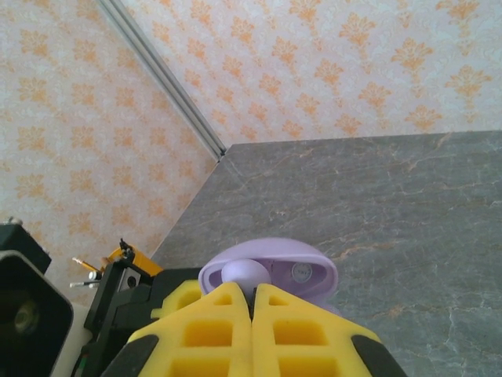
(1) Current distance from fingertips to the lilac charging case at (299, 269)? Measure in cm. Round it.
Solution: ~2 cm
